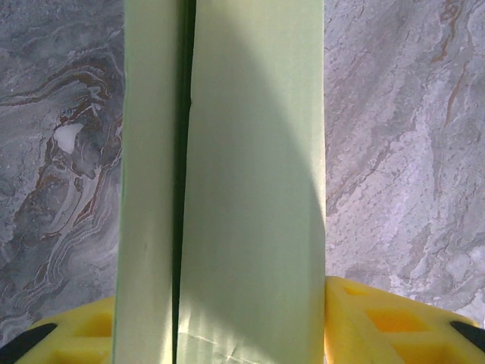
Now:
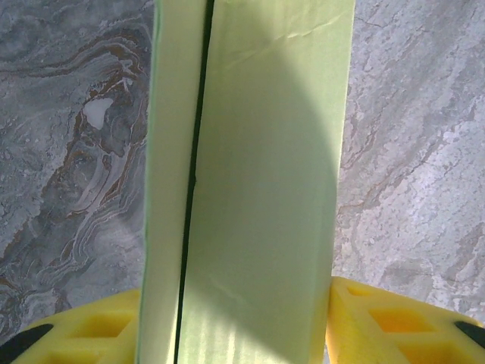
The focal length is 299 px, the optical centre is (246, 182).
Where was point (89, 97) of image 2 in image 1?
[59, 123]
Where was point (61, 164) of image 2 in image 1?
[33, 189]
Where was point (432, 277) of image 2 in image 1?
[389, 277]
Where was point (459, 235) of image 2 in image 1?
[410, 236]
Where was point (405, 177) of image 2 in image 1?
[359, 184]
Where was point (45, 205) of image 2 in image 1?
[18, 230]
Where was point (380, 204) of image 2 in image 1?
[337, 211]
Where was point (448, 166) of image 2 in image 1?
[396, 173]
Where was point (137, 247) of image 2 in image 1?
[111, 265]
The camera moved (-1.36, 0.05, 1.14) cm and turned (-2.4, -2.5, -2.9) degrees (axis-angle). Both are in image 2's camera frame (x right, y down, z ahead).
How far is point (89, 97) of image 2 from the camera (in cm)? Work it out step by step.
Same point in image 1: (59, 123)
Lens distortion: small
Without the rotation = (59, 123) rotated by (2.4, 2.5, 2.9) degrees = (78, 103)
Shift in x = 78 - 89 = -11 px
Pixels from centre = 78 - 246 = -168 px
Depth = (focal length · move right - pixels from centre · move ahead) / shift = (299 · (-1.36) - (-168) · 1.14) / (-11) = (-406.64 - (-191.52)) / (-11) = -215.12 / (-11) = 19.6 cm
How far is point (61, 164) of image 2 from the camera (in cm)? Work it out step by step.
Same point in image 1: (33, 189)
Lens distortion: small
Without the rotation = (33, 189) rotated by (2.4, 2.5, 2.9) degrees = (52, 166)
Shift in x = 52 - 61 = -9 px, too small to triangulate
Depth ≈ 19.7 cm
